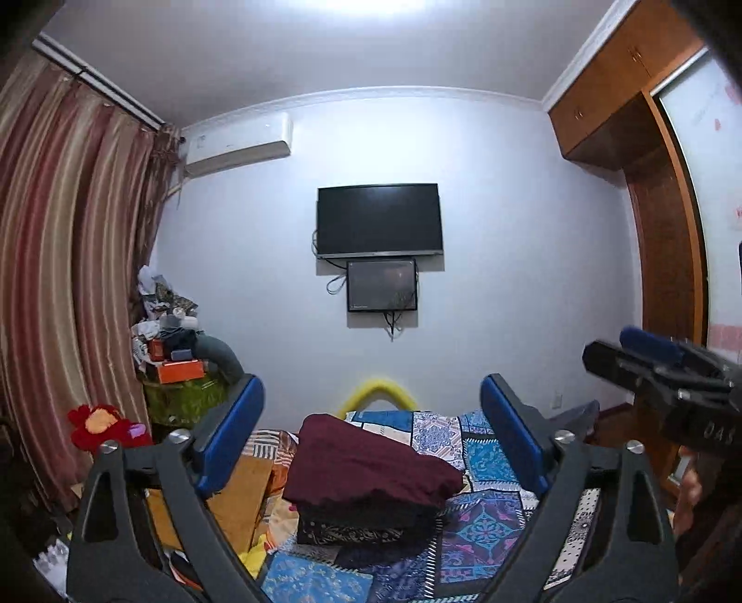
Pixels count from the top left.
If the arm slides the air conditioner to the left in the image, does that move it toward or away from the black television? -> away from
Compared with the right side of the image, does the left side show less or more of the air conditioner? -> more
